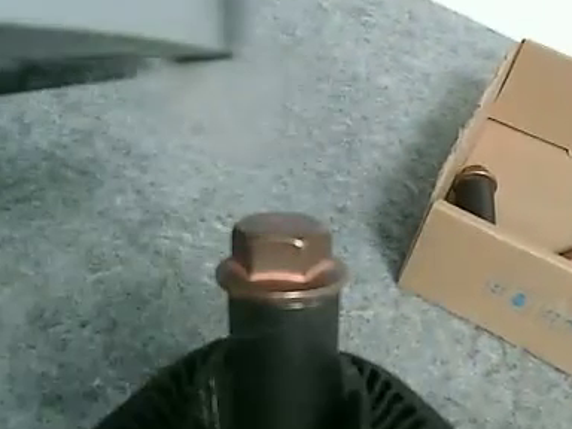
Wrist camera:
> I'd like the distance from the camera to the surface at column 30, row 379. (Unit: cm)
22.7 cm.
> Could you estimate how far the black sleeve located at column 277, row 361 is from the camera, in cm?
11.1 cm.
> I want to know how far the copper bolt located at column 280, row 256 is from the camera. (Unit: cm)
11.1 cm.
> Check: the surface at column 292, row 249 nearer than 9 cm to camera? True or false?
False.
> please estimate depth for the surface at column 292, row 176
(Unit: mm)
321 mm.
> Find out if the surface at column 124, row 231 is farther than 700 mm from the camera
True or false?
False.
